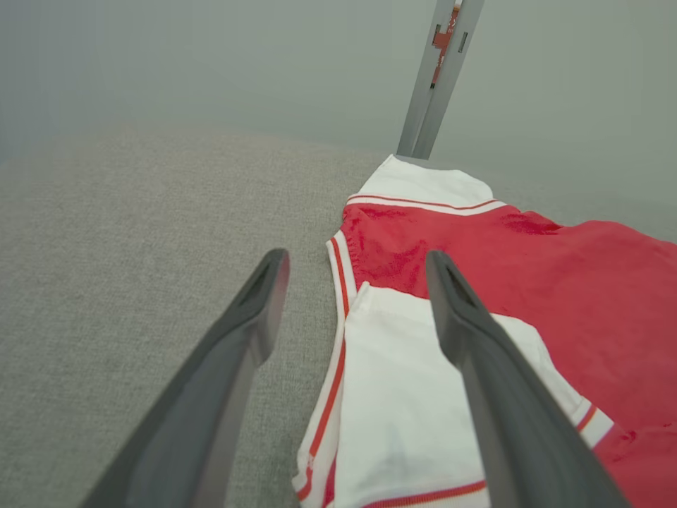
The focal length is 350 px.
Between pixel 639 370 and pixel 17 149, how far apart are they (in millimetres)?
1096

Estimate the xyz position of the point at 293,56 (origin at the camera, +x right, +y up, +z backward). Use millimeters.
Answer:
(-85, 374, -638)

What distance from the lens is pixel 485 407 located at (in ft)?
0.21

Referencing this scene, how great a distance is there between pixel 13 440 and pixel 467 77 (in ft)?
2.56

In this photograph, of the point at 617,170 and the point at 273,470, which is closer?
the point at 273,470

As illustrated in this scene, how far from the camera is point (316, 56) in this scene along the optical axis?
0.64 meters

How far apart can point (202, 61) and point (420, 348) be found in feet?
2.25

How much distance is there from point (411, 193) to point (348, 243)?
0.12m

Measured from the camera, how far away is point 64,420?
15.6 centimetres

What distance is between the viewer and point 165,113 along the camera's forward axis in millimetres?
702

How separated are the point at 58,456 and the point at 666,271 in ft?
1.51

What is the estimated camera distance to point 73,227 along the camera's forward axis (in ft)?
0.81

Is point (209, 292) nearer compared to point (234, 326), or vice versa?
point (234, 326)

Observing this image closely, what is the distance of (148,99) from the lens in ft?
2.25

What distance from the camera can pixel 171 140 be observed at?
37.2cm

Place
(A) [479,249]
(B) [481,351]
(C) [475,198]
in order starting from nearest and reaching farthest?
(B) [481,351] → (A) [479,249] → (C) [475,198]

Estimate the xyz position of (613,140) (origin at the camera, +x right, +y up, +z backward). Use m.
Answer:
(0.625, 0.258, -0.744)

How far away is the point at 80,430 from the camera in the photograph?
15.5 centimetres

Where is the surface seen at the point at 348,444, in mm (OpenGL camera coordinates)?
(4, -84, -155)

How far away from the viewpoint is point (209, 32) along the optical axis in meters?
0.61

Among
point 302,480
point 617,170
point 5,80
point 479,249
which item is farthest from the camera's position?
point 617,170

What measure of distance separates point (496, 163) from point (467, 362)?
81.5cm

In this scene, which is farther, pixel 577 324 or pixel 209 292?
pixel 577 324
